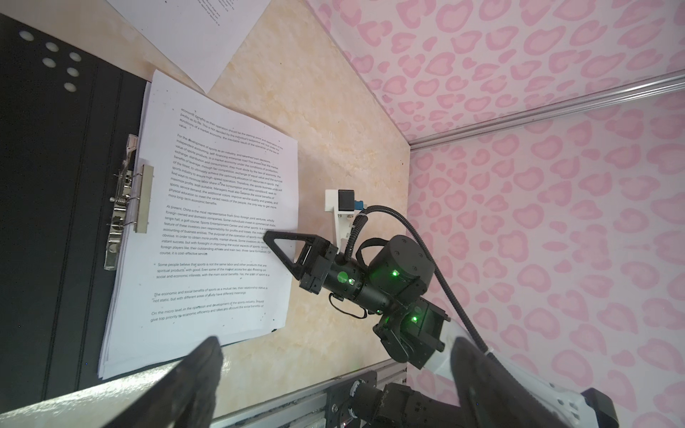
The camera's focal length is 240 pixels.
<question>Which sits closer to the camera, the point at <249, 137> or the point at <492, 237>, in this frame? Return JSON.</question>
<answer>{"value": "point at <249, 137>"}</answer>
<question>Could you figure out which of the point at <420, 265> and the point at <495, 393> is farther away? Return JSON.</question>
<answer>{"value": "point at <420, 265>"}</answer>
<question>Tell me the depth offset from the point at <414, 403> to the point at <375, 71>. [meters] Return JSON.</question>
<answer>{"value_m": 0.240}</answer>
<question>What depth does the camera see the point at <481, 372> at (meters)? Return JSON.</question>
<answer>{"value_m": 0.076}</answer>
<question>Can you measure the point at <375, 71> to the point at <249, 137> (meters)? Return JSON.</question>
<answer>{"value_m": 0.478}</answer>
<question>Length of the straight line joining the point at <495, 393> and the point at <420, 265> (meters)? Return JSON.</question>
<answer>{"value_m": 0.244}</answer>
<question>Give me the direct distance from the point at <414, 403> to the point at <492, 237>. [meters] Return JSON.</question>
<answer>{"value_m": 0.535}</answer>
